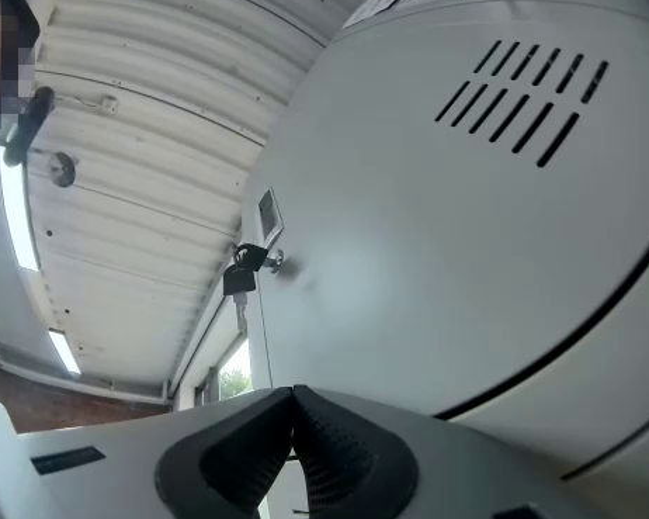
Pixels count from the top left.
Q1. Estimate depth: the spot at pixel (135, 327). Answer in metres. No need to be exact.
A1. 1.83 metres

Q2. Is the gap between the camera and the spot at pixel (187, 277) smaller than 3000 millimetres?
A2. yes

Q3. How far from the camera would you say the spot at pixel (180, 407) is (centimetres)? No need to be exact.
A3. 237 centimetres

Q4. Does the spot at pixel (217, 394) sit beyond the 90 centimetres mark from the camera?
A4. yes

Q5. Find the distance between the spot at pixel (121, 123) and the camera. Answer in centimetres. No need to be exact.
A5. 82 centimetres

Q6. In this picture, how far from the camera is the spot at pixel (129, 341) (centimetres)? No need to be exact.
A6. 193 centimetres

